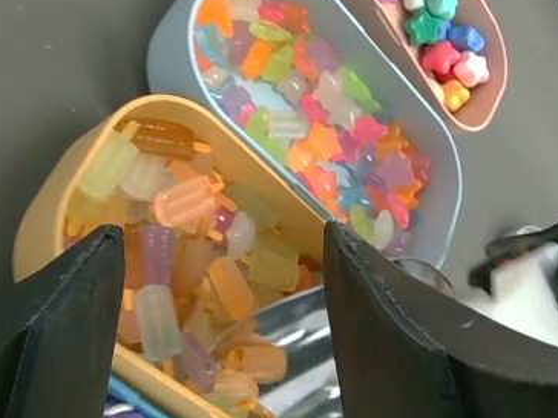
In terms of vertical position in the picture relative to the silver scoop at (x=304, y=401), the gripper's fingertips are further up.
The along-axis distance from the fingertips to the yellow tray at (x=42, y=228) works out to 3.3 cm.
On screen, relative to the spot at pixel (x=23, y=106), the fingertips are lower.
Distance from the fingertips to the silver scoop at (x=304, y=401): 13.7 cm.
